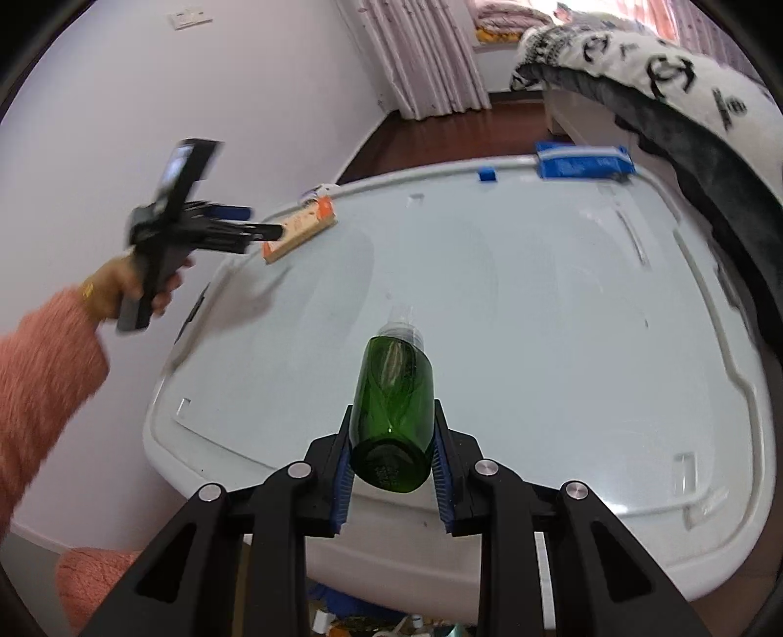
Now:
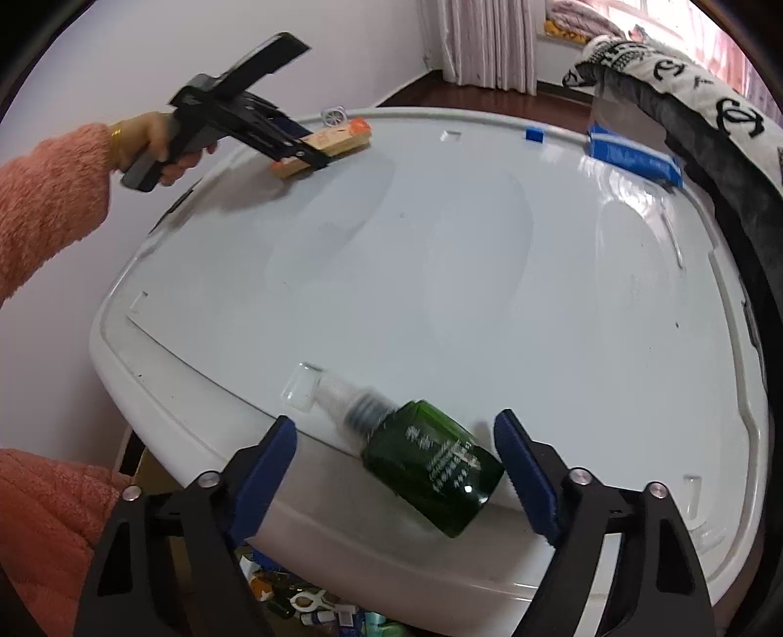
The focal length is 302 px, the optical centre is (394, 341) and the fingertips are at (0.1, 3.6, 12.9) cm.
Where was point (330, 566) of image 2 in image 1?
[381, 586]
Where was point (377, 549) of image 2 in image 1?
[416, 565]
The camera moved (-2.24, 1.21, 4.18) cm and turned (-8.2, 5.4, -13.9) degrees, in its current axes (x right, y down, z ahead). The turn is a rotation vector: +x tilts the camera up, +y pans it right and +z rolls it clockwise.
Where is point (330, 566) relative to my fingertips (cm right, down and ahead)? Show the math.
Same point in image 1: (381, 586)
Lens distortion: too large to triangulate
Depth ≈ 11.0 cm
Right of the camera ≈ -3.0 cm
Down from the camera ≈ 10.6 cm
From the fingertips = (right, down, depth) - fingertips = (-3.0, 10.6, 11.0) - (0.1, 3.6, 12.9) = (-3.1, 7.0, -1.9) cm
Would closing now pinch that exact spot? no
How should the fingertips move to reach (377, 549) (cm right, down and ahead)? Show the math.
Same point in image 1: (416, 565)
Lens distortion: too large to triangulate
Depth ≈ 11.3 cm
Right of the camera ≈ -0.8 cm
Down from the camera ≈ 9.5 cm
From the fingertips = (right, down, depth) - fingertips = (-0.8, 9.5, 11.3) - (0.1, 3.6, 12.9) = (-0.9, 5.9, -1.6) cm
Would closing now pinch that exact spot? no
